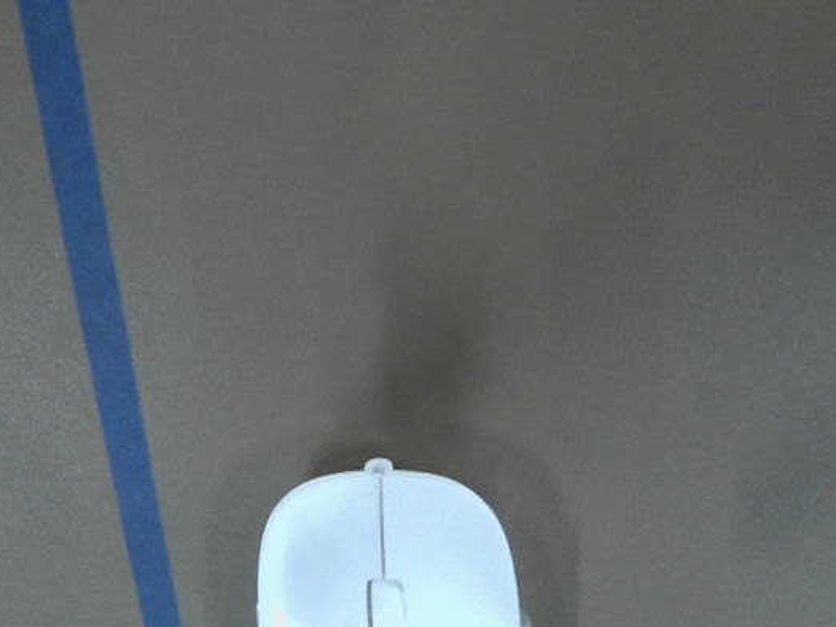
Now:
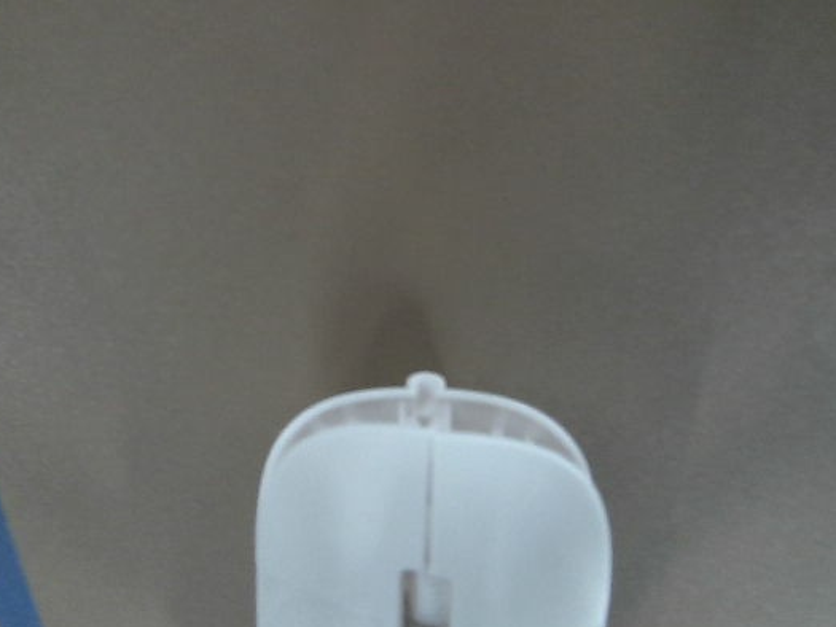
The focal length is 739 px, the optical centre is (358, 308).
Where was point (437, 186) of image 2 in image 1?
[549, 362]
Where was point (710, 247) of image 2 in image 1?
[777, 417]
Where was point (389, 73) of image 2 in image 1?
[515, 278]
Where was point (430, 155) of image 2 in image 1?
[545, 338]
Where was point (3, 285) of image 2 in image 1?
[199, 422]
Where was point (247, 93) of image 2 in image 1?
[404, 289]
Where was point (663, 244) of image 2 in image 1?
[736, 413]
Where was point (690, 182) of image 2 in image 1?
[759, 366]
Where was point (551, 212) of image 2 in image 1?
[642, 385]
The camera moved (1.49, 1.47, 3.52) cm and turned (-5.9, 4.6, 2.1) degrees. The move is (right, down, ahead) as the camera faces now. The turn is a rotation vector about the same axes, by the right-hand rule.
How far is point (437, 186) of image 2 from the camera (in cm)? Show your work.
Same point in image 1: (549, 362)
Lens distortion: small
With the camera's turn undone = (549, 362) rotated by (5.9, -4.6, -2.1) degrees = (487, 280)
Parallax in y = 280 - 186 = 94 px
Pixels from centre = 280 - 308 = -28 px
Depth = (focal length * move down - pixels from centre * move ahead) / parallax = (739 * 1.47 - (-28) * 3.52) / 94 = (1086.33 - (-98.56)) / 94 = 1184.89 / 94 = 12.6 cm
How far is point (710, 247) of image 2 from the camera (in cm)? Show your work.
Same point in image 1: (777, 417)
Lens distortion: small
With the camera's turn undone = (777, 417) rotated by (5.9, -4.6, -2.1) degrees = (701, 324)
Parallax in y = 324 - 247 = 77 px
Pixels from centre = 324 - 308 = 16 px
Depth = (focal length * move down - pixels from centre * move ahead) / parallax = (739 * 1.47 - 16 * 3.52) / 77 = (1086.33 - 56.32) / 77 = 1030.01 / 77 = 13.4 cm
